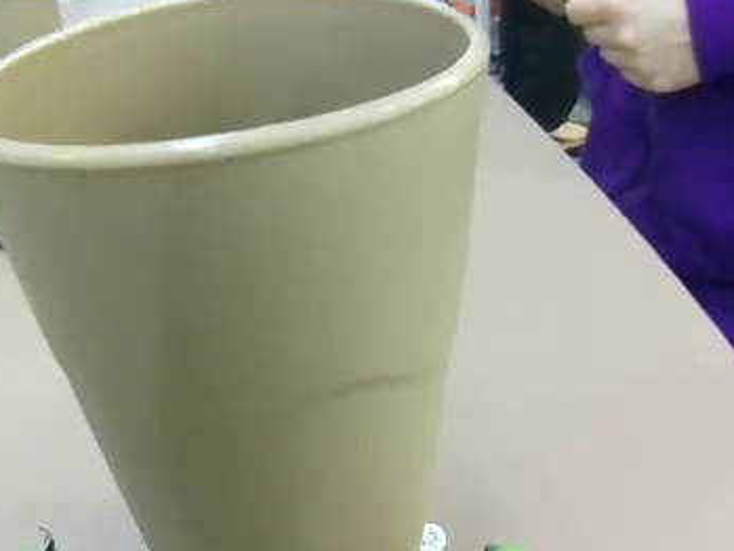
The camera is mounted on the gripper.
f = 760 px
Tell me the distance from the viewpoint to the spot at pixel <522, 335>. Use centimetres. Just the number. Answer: 31.1
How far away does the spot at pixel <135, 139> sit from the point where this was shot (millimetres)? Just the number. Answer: 154
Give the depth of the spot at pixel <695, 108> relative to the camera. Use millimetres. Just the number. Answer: 511
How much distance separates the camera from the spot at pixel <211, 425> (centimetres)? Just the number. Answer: 11.2
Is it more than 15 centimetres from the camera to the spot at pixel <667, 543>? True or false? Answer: true
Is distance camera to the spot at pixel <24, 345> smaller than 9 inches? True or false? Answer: false
